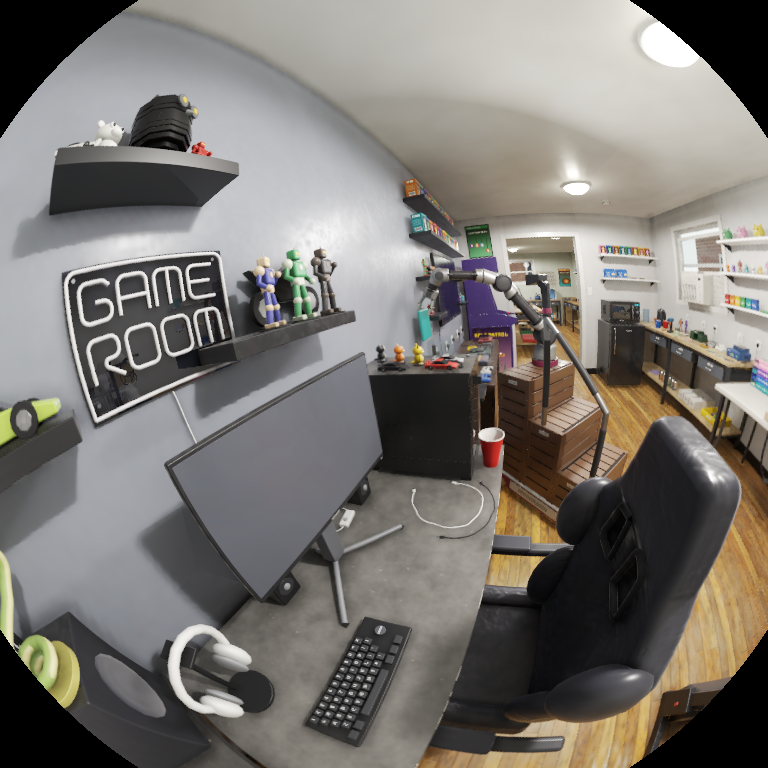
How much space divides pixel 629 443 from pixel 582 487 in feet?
7.43

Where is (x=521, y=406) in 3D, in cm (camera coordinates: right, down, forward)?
(78.5, 12.8, 143.2)

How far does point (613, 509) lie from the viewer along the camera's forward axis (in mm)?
310

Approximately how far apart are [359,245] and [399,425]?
77.5 centimetres

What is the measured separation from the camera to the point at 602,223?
8.345 feet

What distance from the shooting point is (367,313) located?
1152 mm

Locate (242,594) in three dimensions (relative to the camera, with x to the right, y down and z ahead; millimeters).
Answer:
(-373, 555, 505)

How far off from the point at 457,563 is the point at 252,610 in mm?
541

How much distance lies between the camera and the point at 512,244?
18.896 feet

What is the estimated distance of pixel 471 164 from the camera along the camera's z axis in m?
1.62

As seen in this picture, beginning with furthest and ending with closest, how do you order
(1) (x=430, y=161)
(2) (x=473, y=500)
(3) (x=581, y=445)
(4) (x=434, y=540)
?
1. (1) (x=430, y=161)
2. (3) (x=581, y=445)
3. (2) (x=473, y=500)
4. (4) (x=434, y=540)

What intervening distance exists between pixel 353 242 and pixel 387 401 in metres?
0.68

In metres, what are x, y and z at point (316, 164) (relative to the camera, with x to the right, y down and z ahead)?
(-0.254, -0.825, 0.780)

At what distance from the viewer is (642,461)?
0.25 metres

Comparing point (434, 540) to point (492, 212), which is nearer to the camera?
point (434, 540)

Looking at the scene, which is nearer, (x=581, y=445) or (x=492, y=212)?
(x=581, y=445)

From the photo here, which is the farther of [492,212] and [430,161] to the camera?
[492,212]

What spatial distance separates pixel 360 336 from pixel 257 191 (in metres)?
0.68

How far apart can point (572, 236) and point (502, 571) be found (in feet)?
13.31

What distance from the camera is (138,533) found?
0.32 meters

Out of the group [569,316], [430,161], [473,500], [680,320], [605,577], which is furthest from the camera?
[569,316]

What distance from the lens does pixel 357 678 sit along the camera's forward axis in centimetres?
29.9

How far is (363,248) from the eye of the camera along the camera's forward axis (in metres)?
1.12
